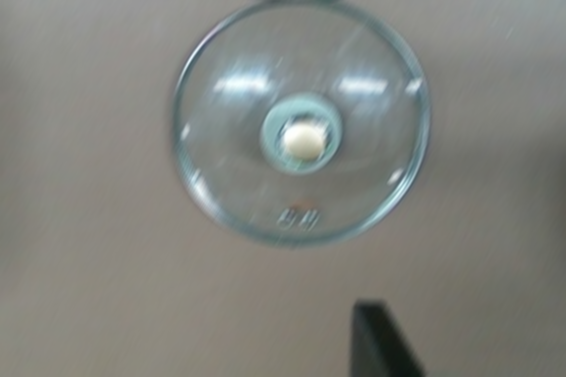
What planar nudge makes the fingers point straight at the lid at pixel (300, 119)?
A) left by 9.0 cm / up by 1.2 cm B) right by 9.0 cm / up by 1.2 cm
B

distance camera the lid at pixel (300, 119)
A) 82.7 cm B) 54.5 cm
B

